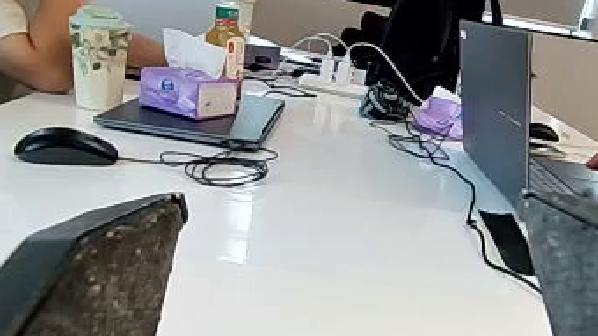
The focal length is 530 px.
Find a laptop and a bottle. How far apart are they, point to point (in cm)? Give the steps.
Laptop: pixel (241, 132), depth ≈ 79.9 cm
Bottle: pixel (226, 32), depth ≈ 91.6 cm
Difference in the image plane ≈ 18.8 cm
Depth difference = 91.6 − 79.9 = 11.7 cm
Total distance = √(difference in the image plane² + depth difference²) = √(18.8² + 11.7²) = 22.1 cm
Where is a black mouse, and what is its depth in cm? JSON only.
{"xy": [65, 146], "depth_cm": 61.7}
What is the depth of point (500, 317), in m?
0.469
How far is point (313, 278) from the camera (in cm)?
47.3
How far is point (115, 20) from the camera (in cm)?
83.1
